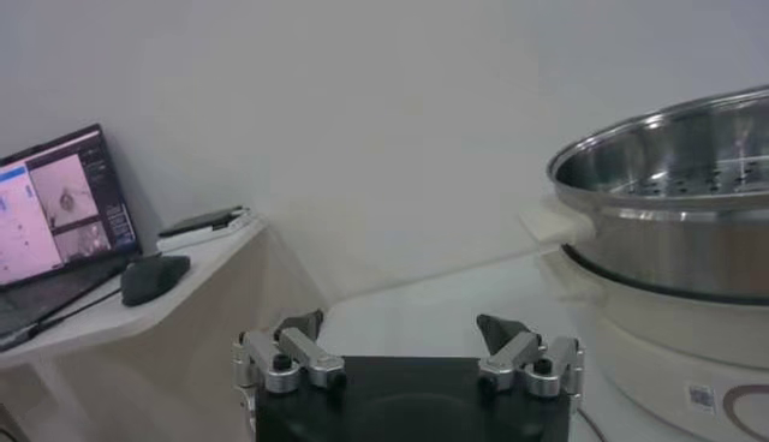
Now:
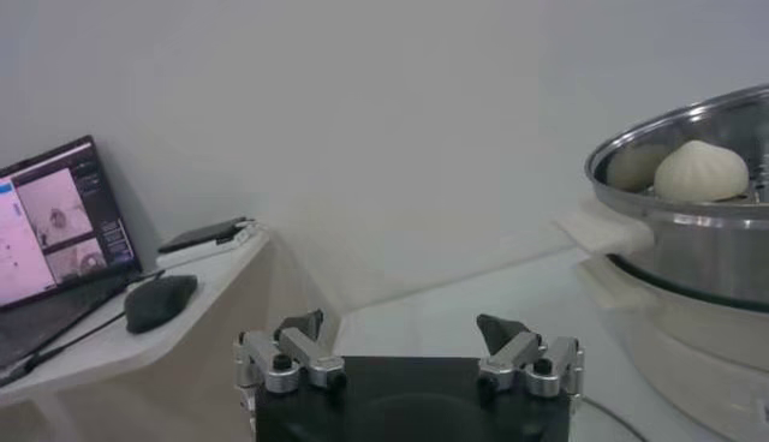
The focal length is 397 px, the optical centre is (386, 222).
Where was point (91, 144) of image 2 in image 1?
[99, 132]
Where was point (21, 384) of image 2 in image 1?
[22, 349]
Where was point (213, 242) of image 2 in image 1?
[209, 228]
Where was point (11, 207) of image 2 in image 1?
[24, 189]
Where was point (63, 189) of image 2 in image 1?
[72, 173]
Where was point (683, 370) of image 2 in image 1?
[625, 356]
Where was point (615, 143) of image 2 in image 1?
[579, 146]
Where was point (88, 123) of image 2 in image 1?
[93, 112]
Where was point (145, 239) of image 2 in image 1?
[147, 224]
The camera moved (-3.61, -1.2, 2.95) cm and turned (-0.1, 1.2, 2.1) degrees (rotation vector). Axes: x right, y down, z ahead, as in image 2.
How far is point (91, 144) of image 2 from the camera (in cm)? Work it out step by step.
Match in image 1: (99, 132)
Lens distortion: small
Corrected for the turn = (99, 132) rotated by (0.1, -1.2, -2.1) degrees = (83, 141)
Shift in x = 83 − 91 = -8 px, too small to triangulate
Depth by eye ≈ 66.8 cm
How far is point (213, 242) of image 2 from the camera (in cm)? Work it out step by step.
Match in image 1: (209, 228)
Lens distortion: small
Corrected for the turn = (209, 228) rotated by (0.1, -1.2, -2.1) degrees = (199, 234)
Shift in x = 199 − 213 = -14 px
Pixels from centre = 199 − 386 = -187 px
Depth = (focal length × move right − pixels from centre × move ahead) ÷ shift = (397 × (-3.61) − (-187) × 2.95) ÷ (-14) = (-1433.17 − (-551.65)) ÷ (-14) = -881.52 ÷ (-14) = 63.0 cm
